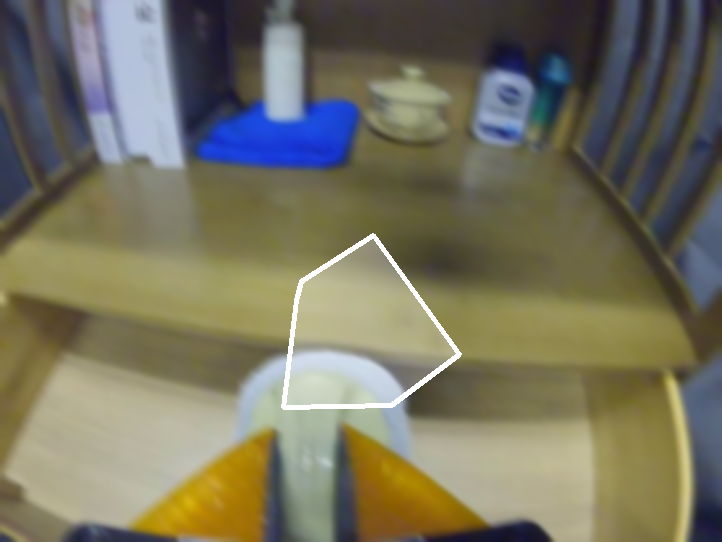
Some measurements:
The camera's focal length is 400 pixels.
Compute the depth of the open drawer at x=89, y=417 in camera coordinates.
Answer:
0.251 metres.
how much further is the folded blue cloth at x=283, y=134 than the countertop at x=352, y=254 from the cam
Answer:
0.094 metres.
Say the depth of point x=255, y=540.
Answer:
0.068 metres.
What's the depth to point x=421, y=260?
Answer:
0.259 metres.
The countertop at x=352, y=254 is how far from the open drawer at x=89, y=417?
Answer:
0.258 metres.
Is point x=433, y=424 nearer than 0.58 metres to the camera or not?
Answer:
Yes.
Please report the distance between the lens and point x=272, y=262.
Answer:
0.245 metres.
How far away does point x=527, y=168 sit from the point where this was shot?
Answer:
0.395 metres.
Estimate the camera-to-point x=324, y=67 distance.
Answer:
0.408 metres.
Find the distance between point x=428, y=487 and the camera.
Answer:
0.096 metres.
